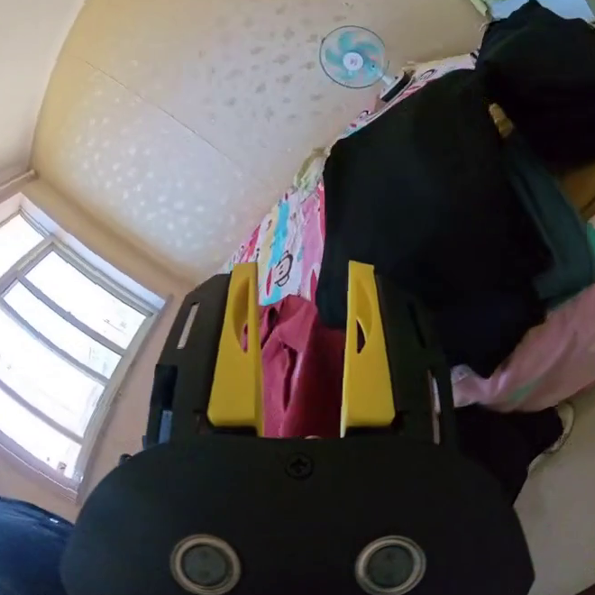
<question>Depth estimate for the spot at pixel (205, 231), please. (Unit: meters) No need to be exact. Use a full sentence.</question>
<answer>The spot at pixel (205, 231) appears at a camera distance of 1.71m.</answer>
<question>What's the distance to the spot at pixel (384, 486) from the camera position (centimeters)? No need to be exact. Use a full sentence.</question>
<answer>The spot at pixel (384, 486) lies at roughly 4cm from the camera.</answer>
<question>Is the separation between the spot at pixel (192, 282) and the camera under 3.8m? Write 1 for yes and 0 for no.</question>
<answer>1</answer>
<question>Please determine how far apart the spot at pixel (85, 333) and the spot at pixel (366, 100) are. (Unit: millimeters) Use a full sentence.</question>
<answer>Measured point to point, the spot at pixel (85, 333) and the spot at pixel (366, 100) are 2338mm apart.</answer>
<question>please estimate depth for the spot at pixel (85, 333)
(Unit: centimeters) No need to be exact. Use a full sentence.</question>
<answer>The spot at pixel (85, 333) sits 142cm from the camera.</answer>
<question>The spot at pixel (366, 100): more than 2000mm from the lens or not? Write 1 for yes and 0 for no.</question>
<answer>0</answer>
